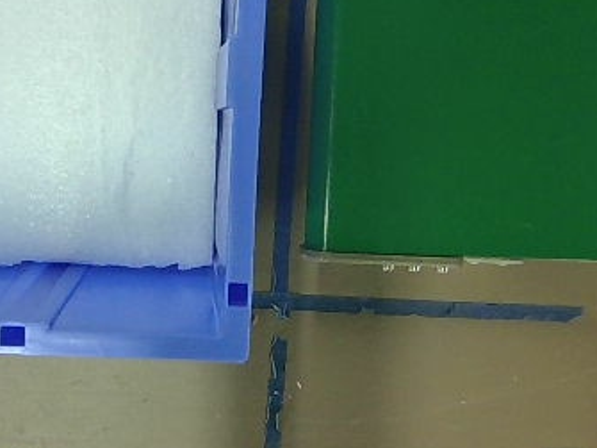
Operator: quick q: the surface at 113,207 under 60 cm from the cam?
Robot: yes
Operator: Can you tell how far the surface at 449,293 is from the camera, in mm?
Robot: It's about 517 mm away.
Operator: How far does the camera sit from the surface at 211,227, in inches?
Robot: About 18 in.
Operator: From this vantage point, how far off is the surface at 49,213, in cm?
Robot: Close to 44 cm.
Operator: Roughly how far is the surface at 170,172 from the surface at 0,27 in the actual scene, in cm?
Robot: About 12 cm.
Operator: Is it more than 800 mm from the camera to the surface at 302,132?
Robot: no
